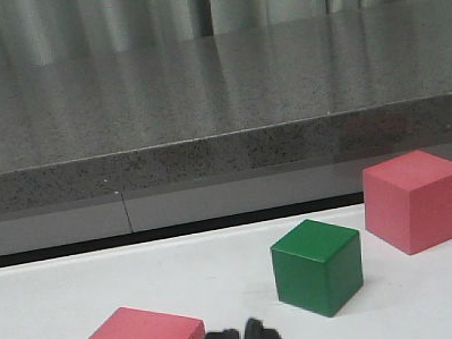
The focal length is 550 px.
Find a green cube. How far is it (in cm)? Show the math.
Position in the image: (315, 257)
Edges: (316, 221), (316, 312)
Span in pixels = 312 − 221 = 91 px
Actual span ≈ 6.9 cm
Distance from the camera = focal length × actual span / span in pixels = 550 × 6.9 / 91 = 41.7 cm
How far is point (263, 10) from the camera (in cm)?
106.0
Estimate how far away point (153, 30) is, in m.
1.08
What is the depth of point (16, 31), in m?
1.04
